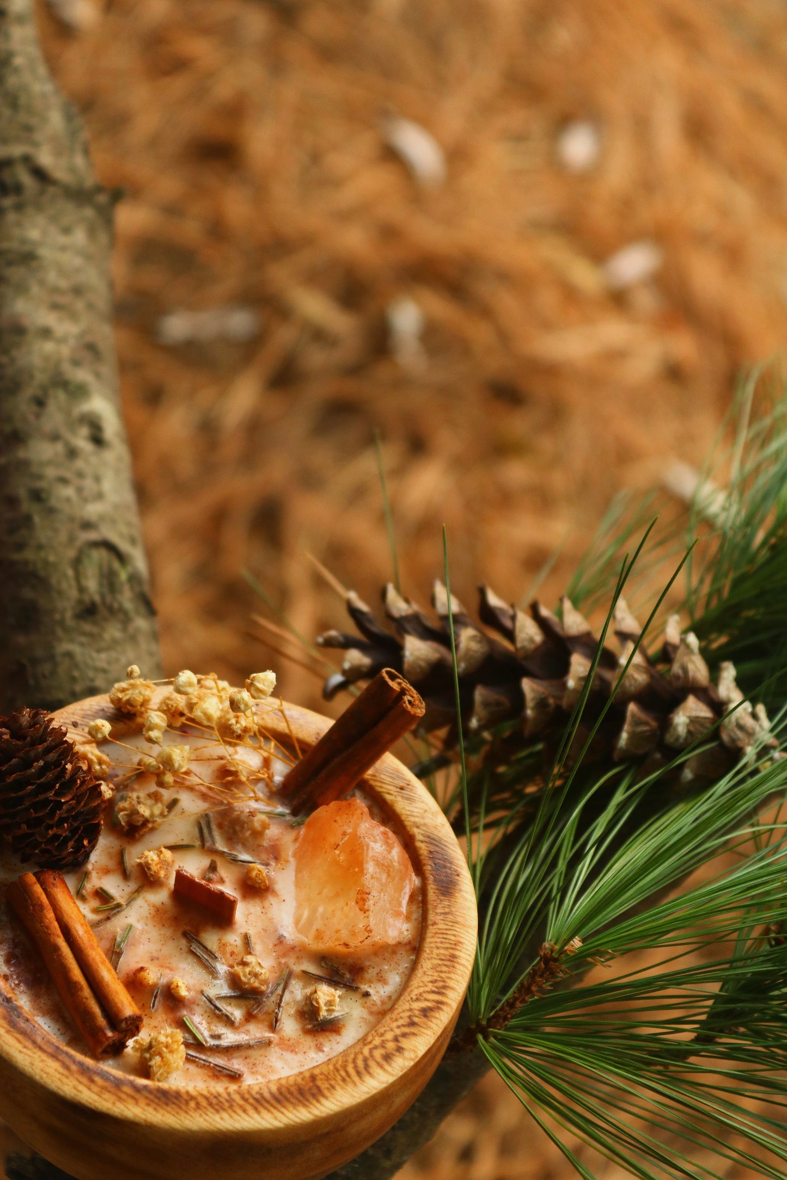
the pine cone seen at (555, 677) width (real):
4.4 cm.
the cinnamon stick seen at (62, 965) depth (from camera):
36.2 cm.
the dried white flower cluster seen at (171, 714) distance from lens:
40.5 cm.
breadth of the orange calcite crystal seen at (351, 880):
3.8 cm.
